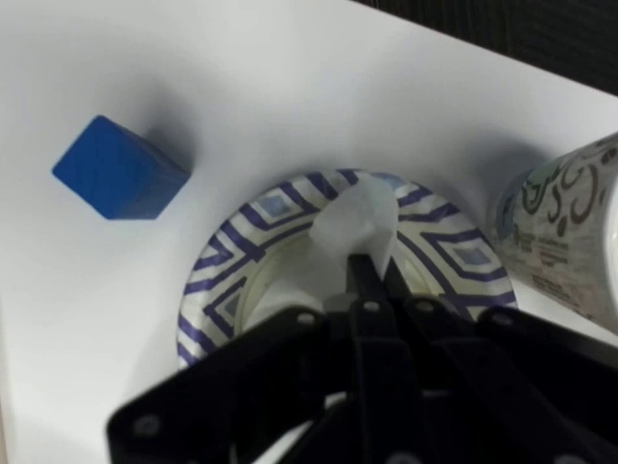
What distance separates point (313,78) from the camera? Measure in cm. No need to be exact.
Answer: 25 centimeters.
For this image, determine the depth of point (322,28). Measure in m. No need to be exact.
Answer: 0.25 meters.
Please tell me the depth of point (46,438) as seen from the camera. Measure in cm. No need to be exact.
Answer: 25 centimeters.
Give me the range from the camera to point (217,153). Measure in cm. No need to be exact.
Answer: 25 centimeters.
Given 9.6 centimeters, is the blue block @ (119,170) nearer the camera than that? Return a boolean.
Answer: False
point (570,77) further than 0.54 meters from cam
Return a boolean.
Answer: True
